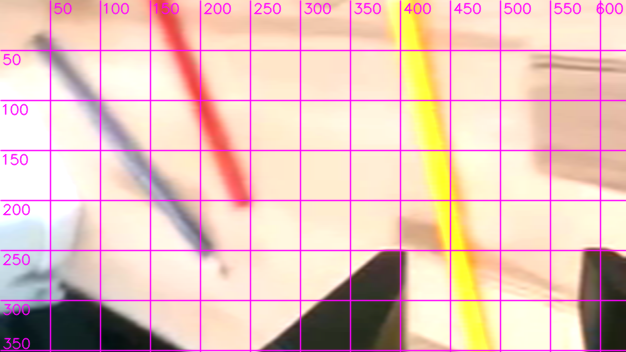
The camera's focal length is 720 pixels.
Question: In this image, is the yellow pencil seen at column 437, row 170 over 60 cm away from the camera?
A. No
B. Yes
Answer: A

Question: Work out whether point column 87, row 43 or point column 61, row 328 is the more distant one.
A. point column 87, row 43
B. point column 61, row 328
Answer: B

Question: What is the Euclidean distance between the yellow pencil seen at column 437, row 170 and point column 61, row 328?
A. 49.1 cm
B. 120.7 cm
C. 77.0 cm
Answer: A

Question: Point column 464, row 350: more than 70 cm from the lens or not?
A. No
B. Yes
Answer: A

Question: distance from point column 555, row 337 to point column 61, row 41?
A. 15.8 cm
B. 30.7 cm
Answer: B

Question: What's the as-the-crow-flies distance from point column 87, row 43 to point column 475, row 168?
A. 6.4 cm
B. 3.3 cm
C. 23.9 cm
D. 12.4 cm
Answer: C

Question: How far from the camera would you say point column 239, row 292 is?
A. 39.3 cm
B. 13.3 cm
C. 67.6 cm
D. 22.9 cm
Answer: A

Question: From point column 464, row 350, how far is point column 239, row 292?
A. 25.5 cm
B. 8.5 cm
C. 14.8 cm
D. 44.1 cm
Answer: C

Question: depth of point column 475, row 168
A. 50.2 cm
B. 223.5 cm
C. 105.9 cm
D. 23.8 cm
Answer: D

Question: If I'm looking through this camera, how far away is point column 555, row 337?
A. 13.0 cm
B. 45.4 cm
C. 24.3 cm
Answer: C

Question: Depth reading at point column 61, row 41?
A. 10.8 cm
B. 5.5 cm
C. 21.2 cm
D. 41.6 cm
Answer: D

